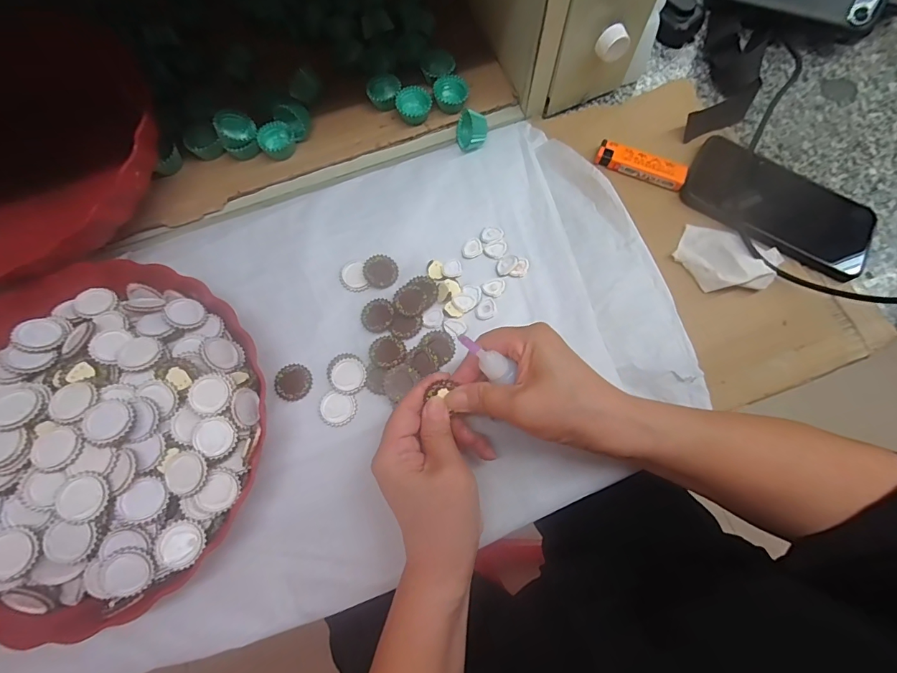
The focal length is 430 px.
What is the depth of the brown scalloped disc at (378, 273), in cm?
36.4
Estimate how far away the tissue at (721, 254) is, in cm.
36.2
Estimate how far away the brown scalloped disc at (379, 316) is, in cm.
35.3
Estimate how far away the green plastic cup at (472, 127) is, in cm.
39.6
